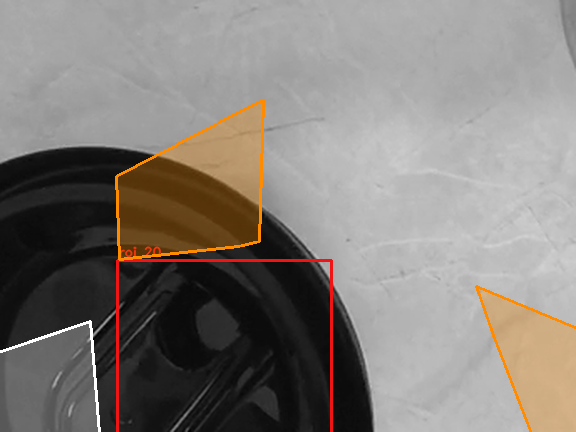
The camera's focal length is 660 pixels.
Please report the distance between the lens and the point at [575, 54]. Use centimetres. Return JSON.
{"value_cm": 18.1}

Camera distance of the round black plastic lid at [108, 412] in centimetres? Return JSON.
{"value_cm": 13.4}

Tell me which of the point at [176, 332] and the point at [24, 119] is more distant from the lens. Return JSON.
{"value": "point at [24, 119]"}

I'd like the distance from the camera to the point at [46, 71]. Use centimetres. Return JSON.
{"value_cm": 16.8}

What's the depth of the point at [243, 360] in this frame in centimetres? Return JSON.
{"value_cm": 13.6}

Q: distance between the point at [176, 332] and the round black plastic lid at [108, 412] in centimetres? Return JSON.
{"value_cm": 2.3}

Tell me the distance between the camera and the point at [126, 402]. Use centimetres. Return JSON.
{"value_cm": 13.5}

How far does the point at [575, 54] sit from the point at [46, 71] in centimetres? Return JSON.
{"value_cm": 13.8}

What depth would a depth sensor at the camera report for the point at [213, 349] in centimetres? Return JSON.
{"value_cm": 13.6}

